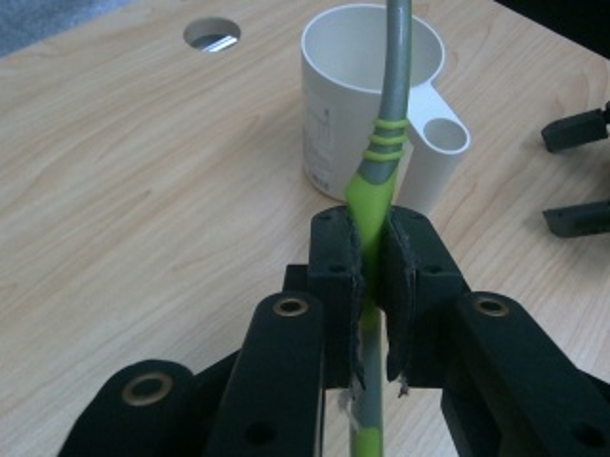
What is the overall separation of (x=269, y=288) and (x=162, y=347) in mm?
65

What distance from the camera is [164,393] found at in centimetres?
5.8

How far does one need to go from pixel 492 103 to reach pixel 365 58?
14.5 cm

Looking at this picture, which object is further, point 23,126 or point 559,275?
point 23,126

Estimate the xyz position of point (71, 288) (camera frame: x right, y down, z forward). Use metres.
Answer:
(-0.132, 0.034, 0.242)

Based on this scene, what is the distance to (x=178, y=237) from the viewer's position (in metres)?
0.261

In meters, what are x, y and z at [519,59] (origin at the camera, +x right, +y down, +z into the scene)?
(0.197, -0.155, 0.368)

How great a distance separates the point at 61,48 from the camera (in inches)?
13.82

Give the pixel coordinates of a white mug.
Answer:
(353, 86)

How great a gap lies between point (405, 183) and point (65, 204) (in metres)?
0.213

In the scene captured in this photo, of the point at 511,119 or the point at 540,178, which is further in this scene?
the point at 511,119

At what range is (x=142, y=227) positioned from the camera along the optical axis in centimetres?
26.4

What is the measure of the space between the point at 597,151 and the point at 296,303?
34.1 centimetres

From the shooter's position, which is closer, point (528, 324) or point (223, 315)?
point (528, 324)

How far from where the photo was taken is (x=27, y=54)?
0.346 meters

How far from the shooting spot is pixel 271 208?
27.5 cm

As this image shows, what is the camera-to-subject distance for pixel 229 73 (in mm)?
342

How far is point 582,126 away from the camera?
11.21 inches
